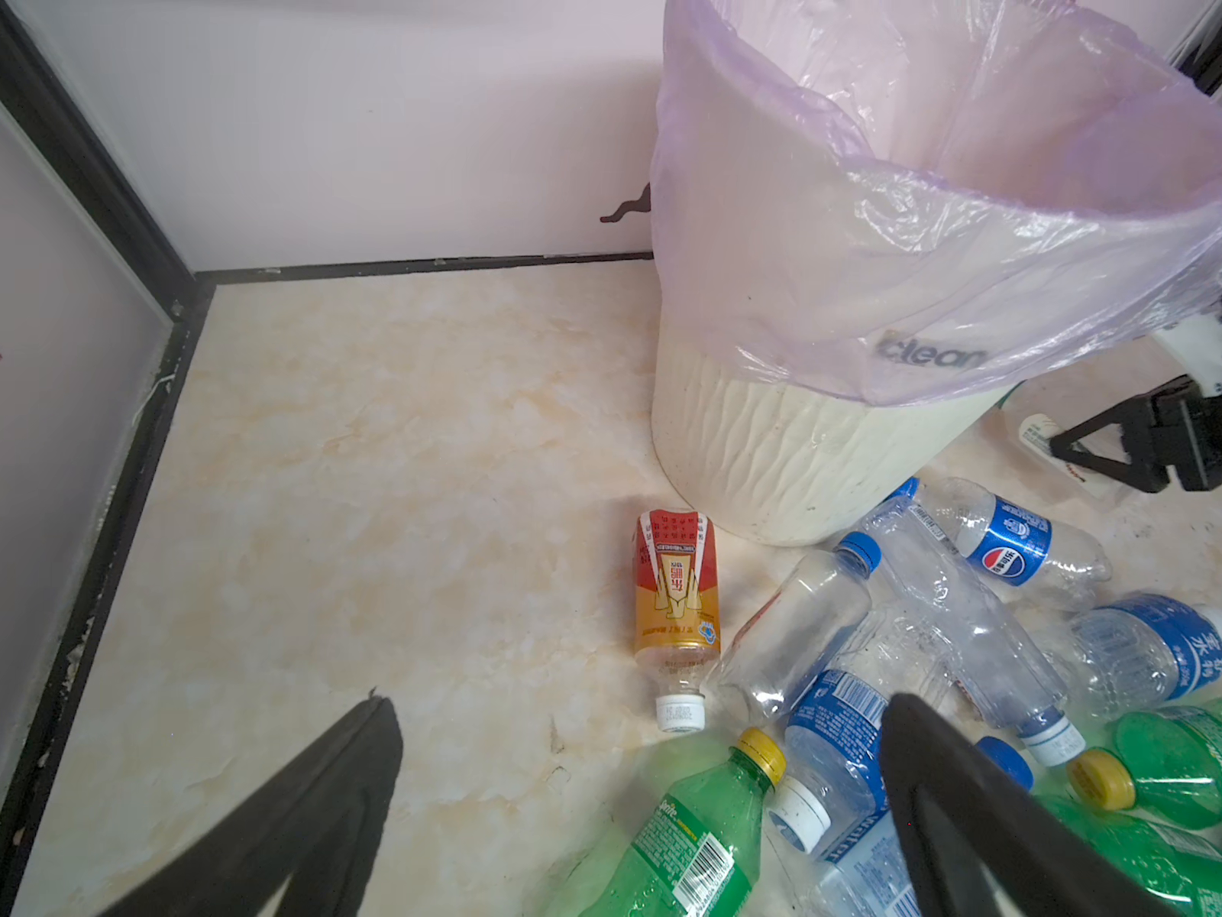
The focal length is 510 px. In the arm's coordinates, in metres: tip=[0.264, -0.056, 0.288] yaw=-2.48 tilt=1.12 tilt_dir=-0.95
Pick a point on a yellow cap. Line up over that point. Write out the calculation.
Yellow cap: pixel (760, 750)
Spot straight below the gripper: (598, 819)
Error right in the image ≈ 0.095 m
Error up in the image ≈ 0.029 m
Image right, in the arm's axes = (cos(yaw), sin(yaw)) = (cos(-2.48), sin(-2.48)) = (-0.789, -0.614)
Image up, in the arm's axes = (-sin(yaw), cos(yaw)) = (0.614, -0.789)
Move = error right * image right + error up * image up = 0.095 * (-0.789, -0.614) + 0.029 * (0.614, -0.789) = (-0.057, -0.081) m
Goal = tip + move = (0.264, -0.056) + (-0.057, -0.081) = (0.207, -0.137) m
Distance to move = sqrt((-0.057)^2 + (-0.081)^2) = 0.099 m
Lined up already (within 0.02 m)? 0.099 >= 0.02, so no
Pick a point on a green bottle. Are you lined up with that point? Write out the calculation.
Green bottle: pixel (1218, 762)
Spot straight below the gripper: (598, 819)
Error right in the image ≈ 0.377 m
Error up in the image ≈ 0.021 m
Image right, in the arm's axes = (cos(yaw), sin(yaw)) = (cos(-2.48), sin(-2.48)) = (-0.789, -0.614)
Image up, in the arm's axes = (-sin(yaw), cos(yaw)) = (0.614, -0.789)
Move = error right * image right + error up * image up = 0.377 * (-0.789, -0.614) + 0.021 * (0.614, -0.789) = (-0.285, -0.248) m
Goal = tip + move = (0.264, -0.056) + (-0.285, -0.248) = (-0.021, -0.304) m
Distance to move = sqrt((-0.285)^2 + (-0.248)^2) = 0.378 m
Lined up (within 0.02 m)? 0.378 >= 0.02, so no
